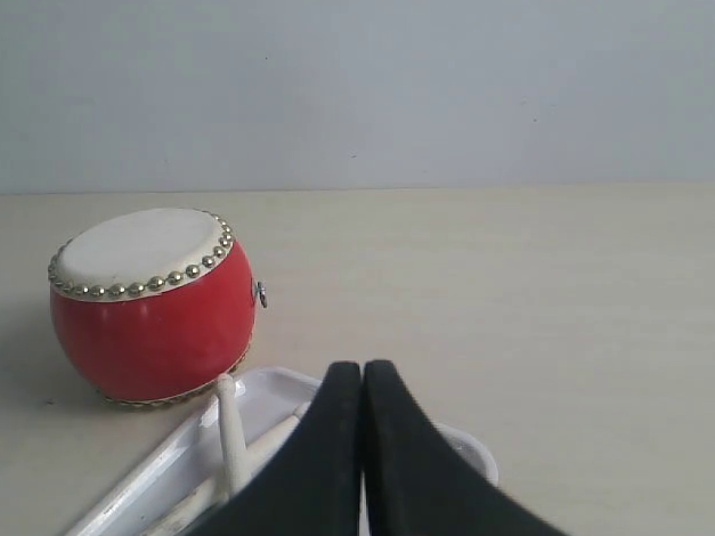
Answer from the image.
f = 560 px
How far is the drumstick near (229, 435) from the tray near (130, 496) (cm)? Round it.
about 6 cm
How far is the spot at pixel (588, 516) from the red drum near (151, 303) (cm)? Round it.
about 28 cm
How far is the spot at pixel (123, 181) from the spot at pixel (419, 489) (cm)? Round it.
about 78 cm
How far is the spot at pixel (529, 404) from the spot at pixel (331, 102) (cm)? Round it.
about 42 cm
